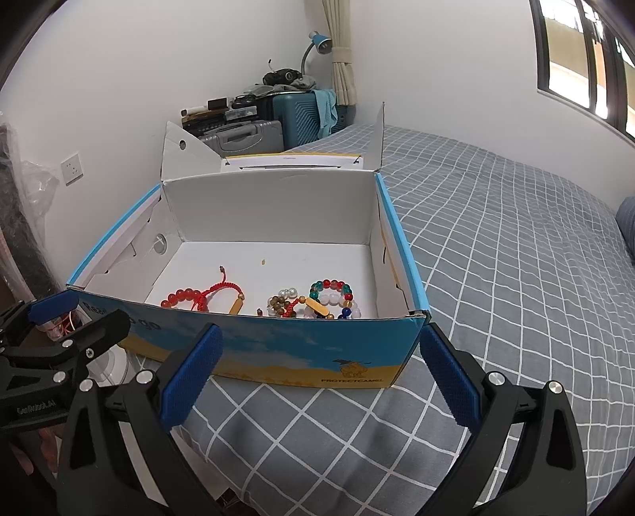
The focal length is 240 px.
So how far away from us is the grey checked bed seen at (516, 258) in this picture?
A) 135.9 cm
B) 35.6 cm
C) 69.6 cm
B

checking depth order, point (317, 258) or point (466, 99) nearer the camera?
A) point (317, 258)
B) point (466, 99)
A

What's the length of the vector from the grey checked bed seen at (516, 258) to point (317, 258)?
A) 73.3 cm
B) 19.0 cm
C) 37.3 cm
C

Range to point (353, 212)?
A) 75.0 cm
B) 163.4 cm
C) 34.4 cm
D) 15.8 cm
C

